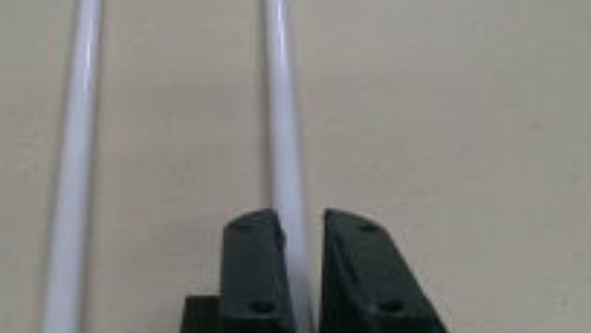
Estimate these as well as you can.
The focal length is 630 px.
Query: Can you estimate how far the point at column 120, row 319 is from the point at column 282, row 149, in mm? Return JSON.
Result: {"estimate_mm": 51}
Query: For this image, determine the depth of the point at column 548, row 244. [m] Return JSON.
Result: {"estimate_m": 0.134}
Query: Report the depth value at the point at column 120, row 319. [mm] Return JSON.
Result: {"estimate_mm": 107}
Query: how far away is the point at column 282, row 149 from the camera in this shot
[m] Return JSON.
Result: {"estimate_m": 0.136}
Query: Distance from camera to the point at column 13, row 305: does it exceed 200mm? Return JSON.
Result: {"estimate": false}
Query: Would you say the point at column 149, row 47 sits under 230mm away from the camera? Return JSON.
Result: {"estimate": true}
